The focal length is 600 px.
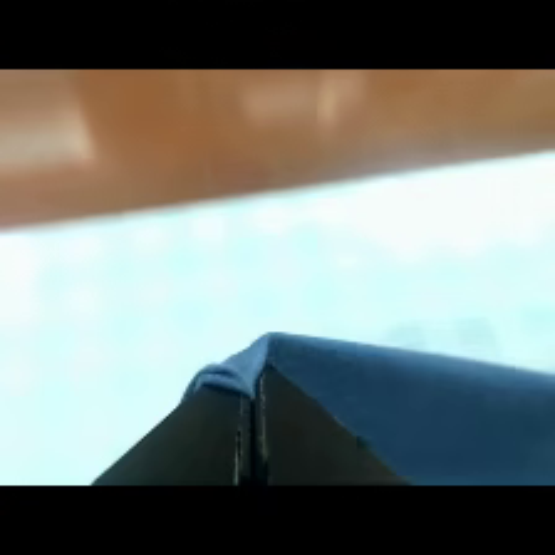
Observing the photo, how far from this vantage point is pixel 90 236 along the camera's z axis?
74.0 centimetres

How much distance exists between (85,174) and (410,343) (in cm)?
42.2

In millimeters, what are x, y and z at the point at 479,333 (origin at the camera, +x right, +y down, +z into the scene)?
(250, 52, 675)

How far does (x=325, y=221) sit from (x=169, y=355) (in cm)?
26.1

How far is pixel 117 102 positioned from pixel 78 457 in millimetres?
367

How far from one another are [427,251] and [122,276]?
37.1 centimetres

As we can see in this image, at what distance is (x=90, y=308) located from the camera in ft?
2.258

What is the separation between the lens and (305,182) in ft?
2.570

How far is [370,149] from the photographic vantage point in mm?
765

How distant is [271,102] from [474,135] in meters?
0.292

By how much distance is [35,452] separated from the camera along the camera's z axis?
602 millimetres

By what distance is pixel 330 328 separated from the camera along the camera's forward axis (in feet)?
2.220

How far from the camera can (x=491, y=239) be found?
74.0cm

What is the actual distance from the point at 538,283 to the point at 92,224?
0.549 metres

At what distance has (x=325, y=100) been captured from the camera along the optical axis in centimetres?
68.3

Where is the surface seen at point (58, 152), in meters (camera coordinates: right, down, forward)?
(-0.223, -0.150, 0.662)

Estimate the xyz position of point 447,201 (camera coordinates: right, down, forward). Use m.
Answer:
(0.243, -0.110, 0.769)

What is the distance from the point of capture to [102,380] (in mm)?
643
